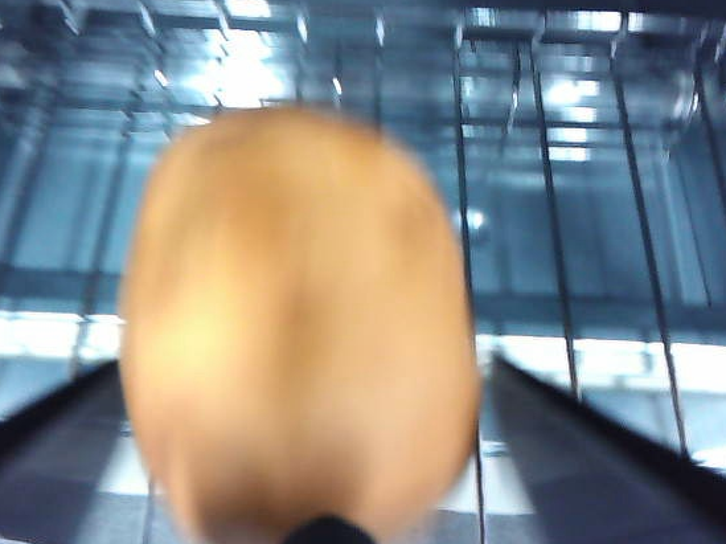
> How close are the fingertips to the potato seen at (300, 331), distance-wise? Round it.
0.05 meters from the fingertips.
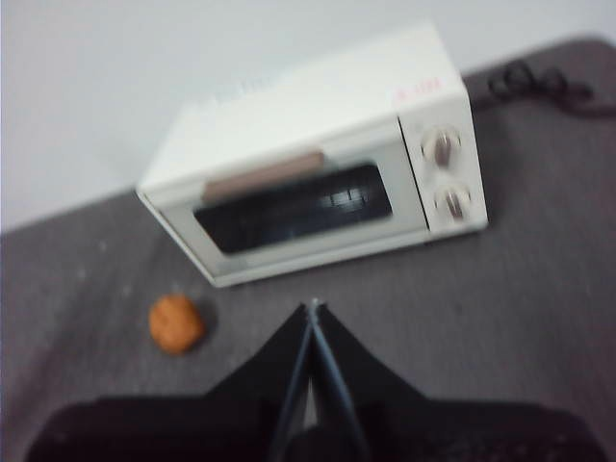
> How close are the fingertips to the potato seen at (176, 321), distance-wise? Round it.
0.44 meters from the fingertips.
